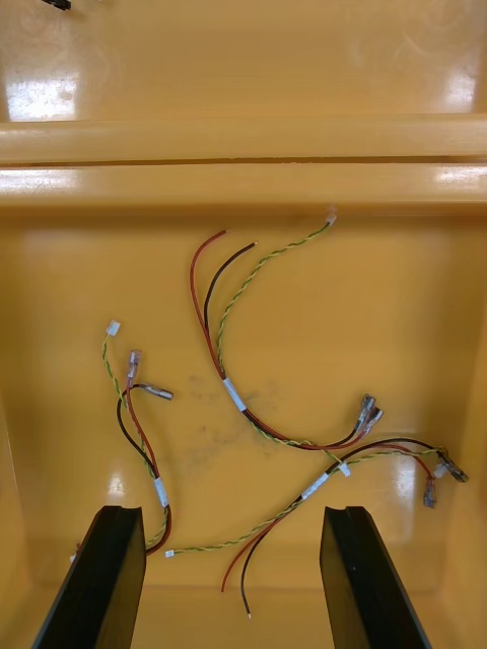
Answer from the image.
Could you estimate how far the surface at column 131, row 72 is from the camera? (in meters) roughly 0.21 m
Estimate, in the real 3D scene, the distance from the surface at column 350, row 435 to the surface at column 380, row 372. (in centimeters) roughly 4 cm
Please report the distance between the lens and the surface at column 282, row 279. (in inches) roughly 9 in
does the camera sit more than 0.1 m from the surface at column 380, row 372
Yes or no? yes
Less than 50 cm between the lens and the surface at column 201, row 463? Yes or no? yes
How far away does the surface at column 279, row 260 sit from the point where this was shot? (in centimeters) roughly 23 cm
